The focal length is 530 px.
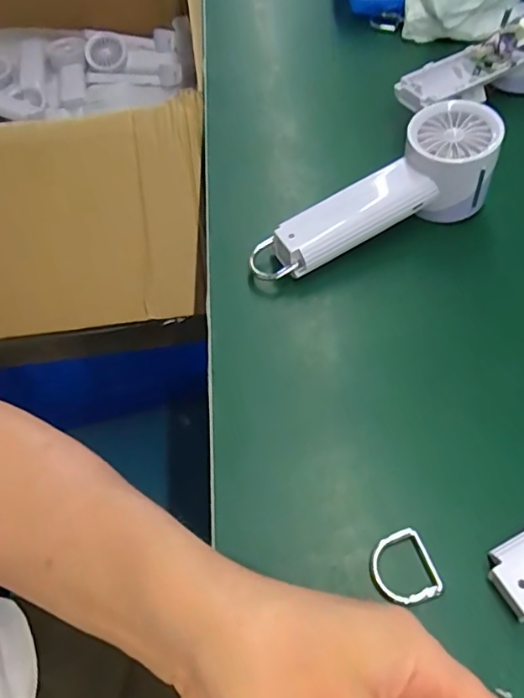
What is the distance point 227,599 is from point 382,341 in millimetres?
222

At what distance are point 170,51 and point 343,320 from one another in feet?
2.230

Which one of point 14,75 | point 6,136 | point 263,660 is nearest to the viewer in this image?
point 263,660

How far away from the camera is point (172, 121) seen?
52.8cm

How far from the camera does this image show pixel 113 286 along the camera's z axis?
0.677m

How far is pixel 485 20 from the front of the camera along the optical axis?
54.0 cm

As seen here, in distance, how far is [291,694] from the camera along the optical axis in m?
0.179

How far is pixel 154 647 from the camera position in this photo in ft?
0.714

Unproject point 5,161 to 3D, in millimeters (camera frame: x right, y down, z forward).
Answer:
(-263, -193, 547)

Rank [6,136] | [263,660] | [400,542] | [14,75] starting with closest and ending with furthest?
[263,660] < [400,542] < [6,136] < [14,75]

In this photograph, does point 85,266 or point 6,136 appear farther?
point 85,266

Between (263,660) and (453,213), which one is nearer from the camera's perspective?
(263,660)

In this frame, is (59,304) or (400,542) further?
(59,304)

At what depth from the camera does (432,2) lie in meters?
0.517

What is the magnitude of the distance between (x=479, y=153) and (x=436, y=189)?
35mm

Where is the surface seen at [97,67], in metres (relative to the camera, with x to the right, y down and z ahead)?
(-0.256, -0.439, 0.831)

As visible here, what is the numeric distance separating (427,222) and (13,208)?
45.4 centimetres

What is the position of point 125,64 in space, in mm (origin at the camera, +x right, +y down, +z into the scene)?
(-214, -447, 836)

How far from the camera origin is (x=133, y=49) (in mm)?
849

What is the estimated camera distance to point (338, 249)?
37.5 centimetres

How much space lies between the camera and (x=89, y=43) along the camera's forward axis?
842mm

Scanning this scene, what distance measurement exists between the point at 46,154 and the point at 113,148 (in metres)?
0.067

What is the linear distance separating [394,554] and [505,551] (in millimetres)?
54
